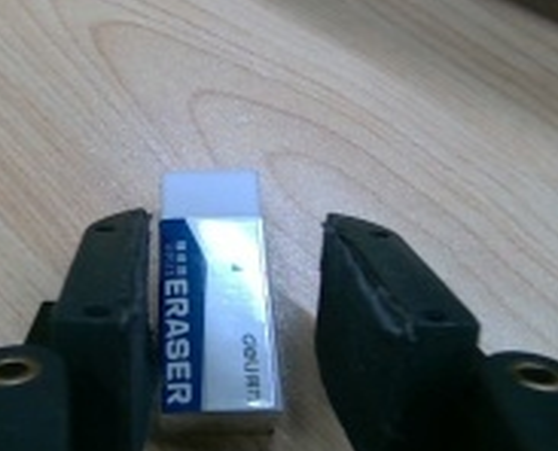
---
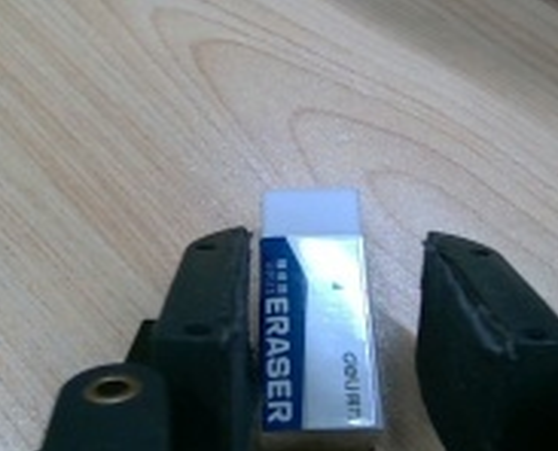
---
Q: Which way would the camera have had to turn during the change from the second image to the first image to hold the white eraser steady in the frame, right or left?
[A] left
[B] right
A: A
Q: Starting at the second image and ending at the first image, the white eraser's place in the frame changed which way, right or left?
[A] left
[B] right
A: A
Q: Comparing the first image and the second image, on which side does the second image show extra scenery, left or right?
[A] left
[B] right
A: A
